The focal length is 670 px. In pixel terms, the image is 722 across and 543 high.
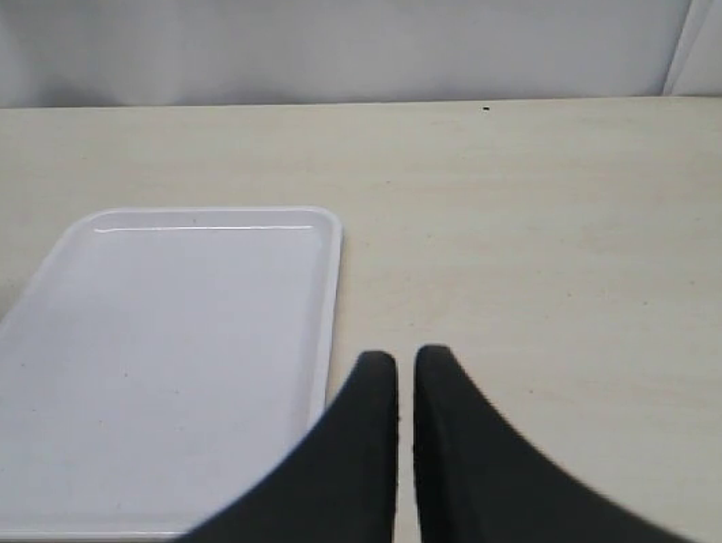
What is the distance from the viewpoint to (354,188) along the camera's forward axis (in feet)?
1.811

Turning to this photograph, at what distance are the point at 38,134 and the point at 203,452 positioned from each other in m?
0.434

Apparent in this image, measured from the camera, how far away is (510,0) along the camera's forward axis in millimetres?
622

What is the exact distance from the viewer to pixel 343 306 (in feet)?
1.418

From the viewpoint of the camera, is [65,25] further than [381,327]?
Yes

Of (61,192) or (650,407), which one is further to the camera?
(61,192)

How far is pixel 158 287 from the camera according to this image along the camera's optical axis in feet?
1.483

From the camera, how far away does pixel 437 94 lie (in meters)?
0.690

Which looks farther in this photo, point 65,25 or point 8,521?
point 65,25

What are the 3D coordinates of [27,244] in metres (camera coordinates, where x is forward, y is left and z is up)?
(0.496, 0.241, 0.020)

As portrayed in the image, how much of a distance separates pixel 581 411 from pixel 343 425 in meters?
0.302

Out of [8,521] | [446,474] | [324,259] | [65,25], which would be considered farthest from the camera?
[65,25]

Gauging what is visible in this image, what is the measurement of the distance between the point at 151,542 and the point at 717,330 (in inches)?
13.16

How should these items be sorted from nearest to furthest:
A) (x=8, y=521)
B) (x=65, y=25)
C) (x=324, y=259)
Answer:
(x=8, y=521) → (x=324, y=259) → (x=65, y=25)

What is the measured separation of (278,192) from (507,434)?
0.479 m

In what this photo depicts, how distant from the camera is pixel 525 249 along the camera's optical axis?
0.477 meters

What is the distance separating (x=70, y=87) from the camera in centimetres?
70.1

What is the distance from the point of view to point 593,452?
0.339m

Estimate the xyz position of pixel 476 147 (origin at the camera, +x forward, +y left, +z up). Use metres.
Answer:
(0.605, -0.106, 0.113)

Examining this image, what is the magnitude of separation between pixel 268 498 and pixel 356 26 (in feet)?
2.074

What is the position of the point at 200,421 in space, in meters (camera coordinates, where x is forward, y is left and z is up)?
(0.362, 0.085, -0.079)

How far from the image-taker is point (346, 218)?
0.515 m

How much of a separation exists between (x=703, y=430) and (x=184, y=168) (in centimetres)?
44.2
